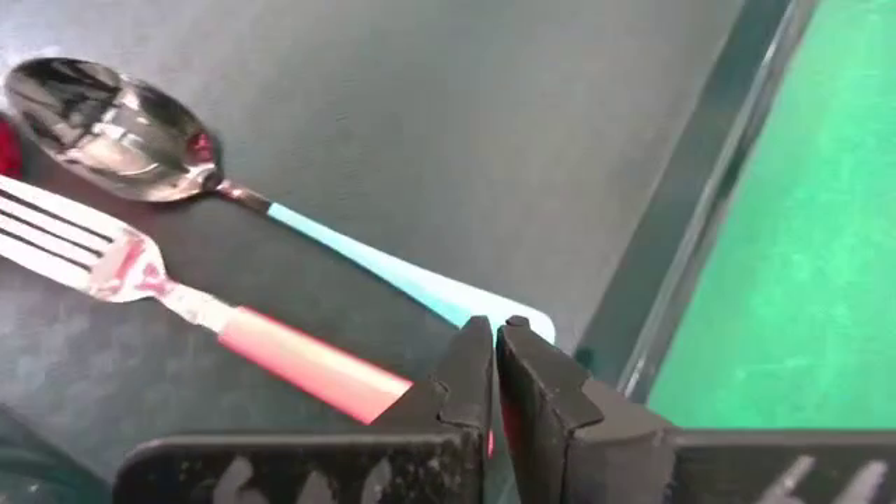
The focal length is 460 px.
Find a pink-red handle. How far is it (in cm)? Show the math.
Position in the image: (340, 378)
Opposite edges: (301, 388), (322, 342)
Size in pixels = sqrt((322 - 301)^2 + (388 - 342)^2) = 51 px
Physical size ≈ 1.8 cm
Distance = focal length * physical size / size in pixels = 460 * 1.8 / 51 = 16.2 cm
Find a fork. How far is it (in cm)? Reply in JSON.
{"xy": [70, 242], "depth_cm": 17.6}
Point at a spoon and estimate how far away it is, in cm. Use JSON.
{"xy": [114, 128], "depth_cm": 17.8}
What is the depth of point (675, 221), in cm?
19.2
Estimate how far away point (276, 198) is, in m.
0.19
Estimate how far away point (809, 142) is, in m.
0.21
